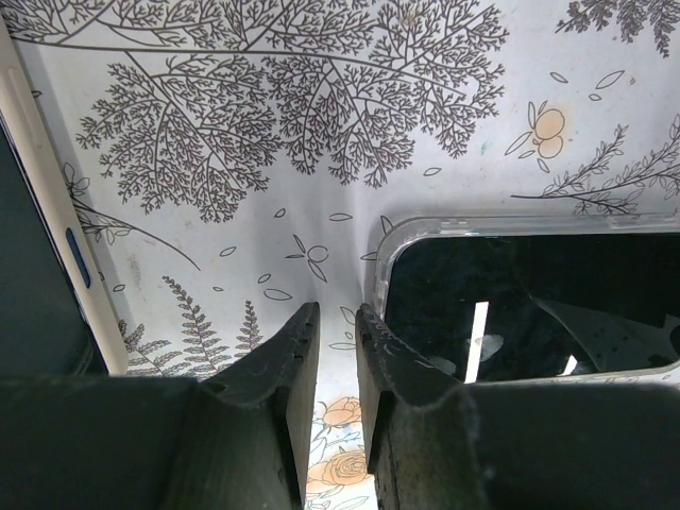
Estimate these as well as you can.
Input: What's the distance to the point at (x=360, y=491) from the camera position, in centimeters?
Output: 21.1cm
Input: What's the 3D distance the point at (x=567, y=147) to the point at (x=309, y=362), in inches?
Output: 4.4in
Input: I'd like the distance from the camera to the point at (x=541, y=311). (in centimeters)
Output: 16.1cm
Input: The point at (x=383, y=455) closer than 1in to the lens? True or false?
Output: false
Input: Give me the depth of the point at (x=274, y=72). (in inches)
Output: 4.4in
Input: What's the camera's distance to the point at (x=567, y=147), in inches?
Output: 5.4in
